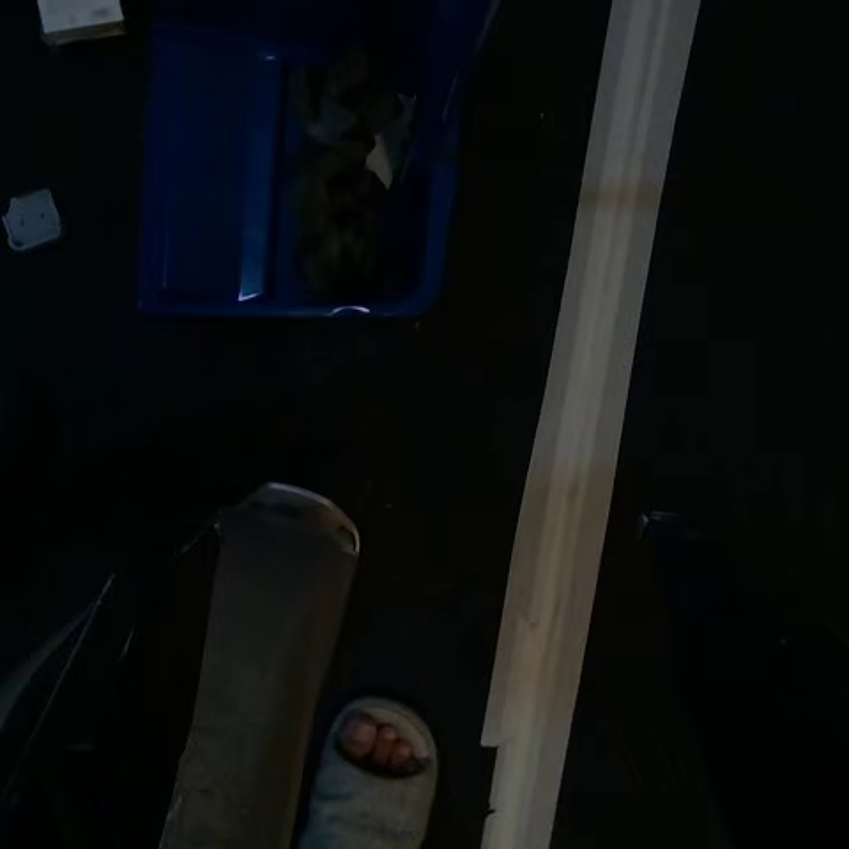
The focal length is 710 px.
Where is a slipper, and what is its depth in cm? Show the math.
Location: (363, 809)
Endpoints: (319, 768), (433, 795)
Span in the image = sqrt((433 - 319)**2 + (795 - 768)**2) = 117 px
True span ~ 9.9 cm
Distance from the camera = focal length * true span / span in the image = 710 * 9.9 / 117 = 60.1 cm
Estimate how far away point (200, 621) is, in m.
0.095
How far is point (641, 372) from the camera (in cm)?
58.4
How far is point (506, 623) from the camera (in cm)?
59.4
